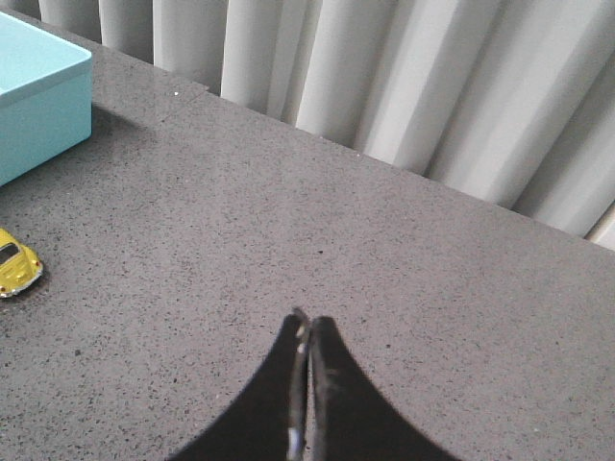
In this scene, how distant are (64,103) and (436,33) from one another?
412mm

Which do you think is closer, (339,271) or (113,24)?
(339,271)

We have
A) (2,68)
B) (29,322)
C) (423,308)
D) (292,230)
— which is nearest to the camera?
(29,322)

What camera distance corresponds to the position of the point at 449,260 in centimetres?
53.2

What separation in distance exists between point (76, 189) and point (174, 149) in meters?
0.127

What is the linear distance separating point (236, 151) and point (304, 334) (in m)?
0.525

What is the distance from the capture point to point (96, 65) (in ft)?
2.252

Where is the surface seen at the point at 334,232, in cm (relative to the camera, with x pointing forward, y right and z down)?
(52.8, 2.7, 1.4)

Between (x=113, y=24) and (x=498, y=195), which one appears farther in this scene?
(x=113, y=24)

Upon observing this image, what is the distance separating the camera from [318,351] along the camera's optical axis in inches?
3.64

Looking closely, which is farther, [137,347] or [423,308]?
[423,308]

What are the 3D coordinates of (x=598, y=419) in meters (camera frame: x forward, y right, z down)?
(0.418, 0.253, 0.175)

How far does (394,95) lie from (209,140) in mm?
246

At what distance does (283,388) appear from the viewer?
0.079 metres

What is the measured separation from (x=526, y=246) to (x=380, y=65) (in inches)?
11.53

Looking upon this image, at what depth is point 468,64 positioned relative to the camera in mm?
568

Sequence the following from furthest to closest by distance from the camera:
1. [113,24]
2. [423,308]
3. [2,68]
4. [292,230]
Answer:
[113,24] → [2,68] → [292,230] → [423,308]

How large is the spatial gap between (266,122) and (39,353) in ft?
1.368

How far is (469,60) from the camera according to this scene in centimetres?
56.5

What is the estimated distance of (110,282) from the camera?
42.1 cm

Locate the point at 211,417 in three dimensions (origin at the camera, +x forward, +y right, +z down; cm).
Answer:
(35.3, -7.4, 14.7)

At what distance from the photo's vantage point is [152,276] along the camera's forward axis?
1.428ft

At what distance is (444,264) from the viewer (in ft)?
1.722
